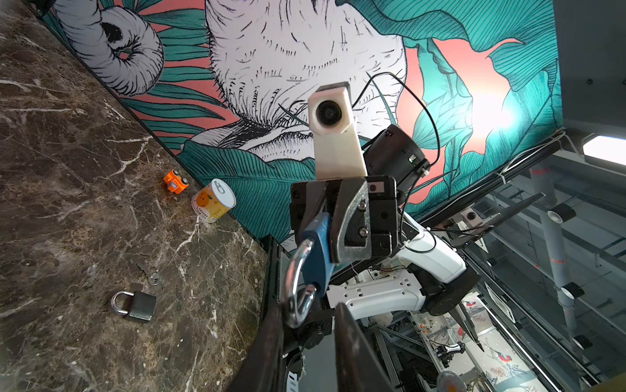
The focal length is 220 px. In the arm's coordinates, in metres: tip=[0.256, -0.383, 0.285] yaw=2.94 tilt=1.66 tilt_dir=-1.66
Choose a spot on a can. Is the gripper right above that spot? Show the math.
Can: pixel (214, 200)
Spot straight below the gripper: (297, 321)
Gap right in the picture: about -0.046 m
Gap up in the picture: about 0.377 m
Picture right, in the arm's axes = (cos(yaw), sin(yaw)) = (cos(2.94), sin(2.94)) = (-0.980, 0.200)
Picture up, in the arm's axes = (-sin(yaw), cos(yaw)) = (-0.200, -0.980)
Move = gap right * picture right + gap up * picture up = -0.046 * (-0.980, 0.200) + 0.377 * (-0.200, -0.980) = (-0.030, -0.379) m
New position = tip + move = (0.256, -0.383) + (-0.030, -0.379) = (0.226, -0.762) m
Length of the move = sqrt((-0.030)^2 + (-0.379)^2) = 0.380 m
Lined up (within 0.02 m)? 0.380 >= 0.02, so no
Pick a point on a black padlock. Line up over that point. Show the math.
Black padlock: pixel (140, 312)
Spot straight below the gripper: (297, 321)
Gap right in the picture: about -0.011 m
Gap up in the picture: about 0.150 m
Picture right, in the arm's axes = (cos(yaw), sin(yaw)) = (cos(2.94), sin(2.94)) = (-0.980, 0.200)
Picture up, in the arm's axes = (-sin(yaw), cos(yaw)) = (-0.200, -0.980)
Move = gap right * picture right + gap up * picture up = -0.011 * (-0.980, 0.200) + 0.150 * (-0.200, -0.980) = (-0.019, -0.149) m
New position = tip + move = (0.256, -0.383) + (-0.019, -0.149) = (0.237, -0.532) m
Length of the move = sqrt((-0.019)^2 + (-0.149)^2) = 0.150 m
Lined up already (within 0.02 m)? 0.150 >= 0.02, so no
